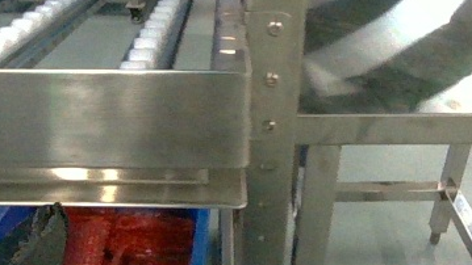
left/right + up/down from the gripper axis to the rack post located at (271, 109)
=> 2.4 cm to the right and 17.0 cm down
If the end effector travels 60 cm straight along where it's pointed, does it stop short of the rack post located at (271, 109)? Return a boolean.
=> False
